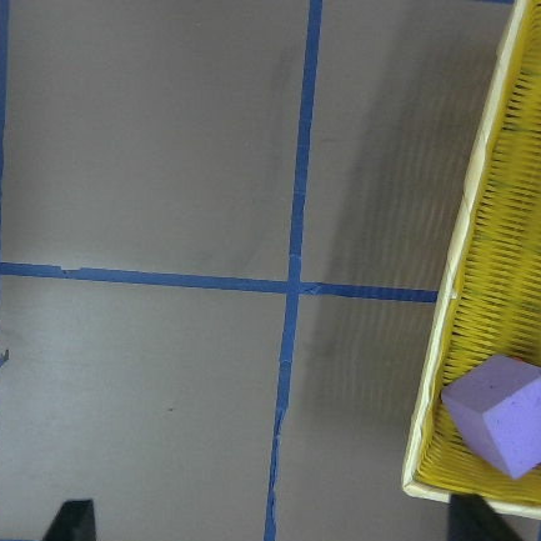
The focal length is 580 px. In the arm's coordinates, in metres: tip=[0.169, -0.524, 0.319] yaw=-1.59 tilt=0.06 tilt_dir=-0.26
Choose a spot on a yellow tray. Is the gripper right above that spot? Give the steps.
Yellow tray: pixel (520, 234)
Spot straight below the gripper: (238, 352)
Gap right in the picture ≈ 0.228 m
Gap up in the picture ≈ 0.090 m
Picture right, in the arm's axes = (cos(yaw), sin(yaw)) = (cos(-1.59), sin(-1.59)) = (-0.019, -1.000)
Picture up, in the arm's axes = (-sin(yaw), cos(yaw)) = (1.000, -0.019)
Move = gap right × picture right + gap up × picture up = 0.228 × (-0.019, -1.000) + 0.090 × (1.000, -0.019) = (0.086, -0.230) m
Goal = tip + move = (0.169, -0.524) + (0.086, -0.230) = (0.255, -0.754) m
Length of the move = √(0.086² + (-0.230)²) = 0.246 m
Lined up (within 0.02 m)? 0.246 ≥ 0.02, so no
